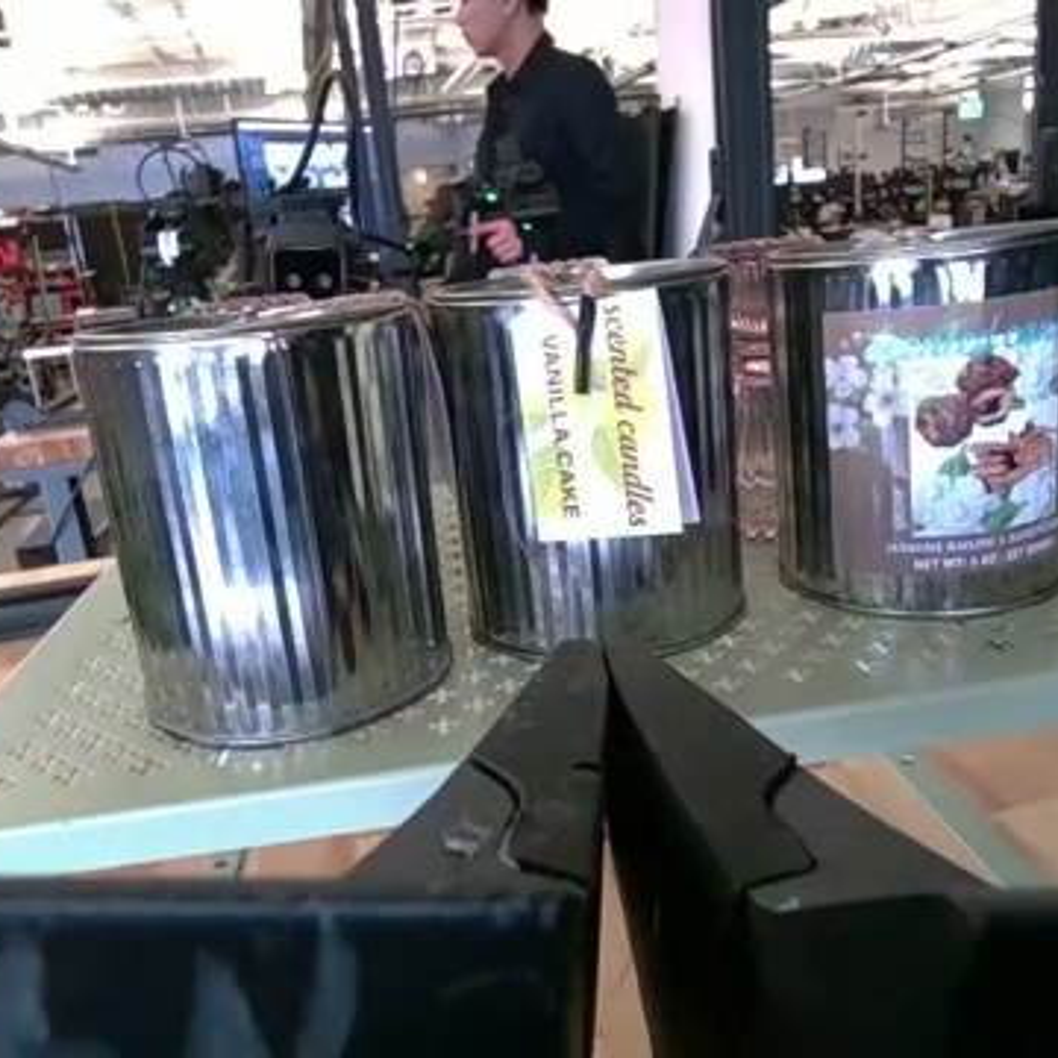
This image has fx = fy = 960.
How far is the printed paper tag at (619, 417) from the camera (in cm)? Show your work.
Actual size ≈ 3.5 cm
Edge pixels: (525, 431), (676, 409)
Size in pixels = √((676 - 525)² + (431 - 409)²) = 153 px
Distance = focal length · actual size / size in pixels = 960 · 3.5 / 153 = 22.0 cm
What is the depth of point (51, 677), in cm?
26.0
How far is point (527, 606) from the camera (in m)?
0.245
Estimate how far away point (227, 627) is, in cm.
21.2
